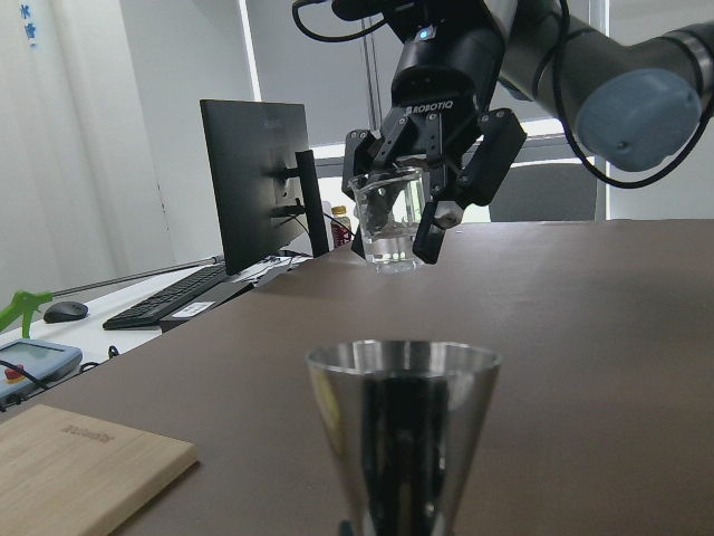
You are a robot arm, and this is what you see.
If you measured from the camera, would the surface at (293,518) or the surface at (282,220) be closer?
=> surface at (293,518)
From the camera, how far is the surface at (251,344) (centimeters)? Number only.
=> 71.5
Depth estimate for the surface at (87,414), please. (in centimeters) Number only.
=> 57.2
Say whether the surface at (18,488) sits closer to the lens than the surface at (433,428) does. Write 1 for yes and 0 for no.
=> 0
Distance of the surface at (61,112) from the lens (centimeters)? Number only.
=> 234.5
How far is the surface at (87,414) located from the surface at (282,220) (centimeters)? Number only.
=> 68.7
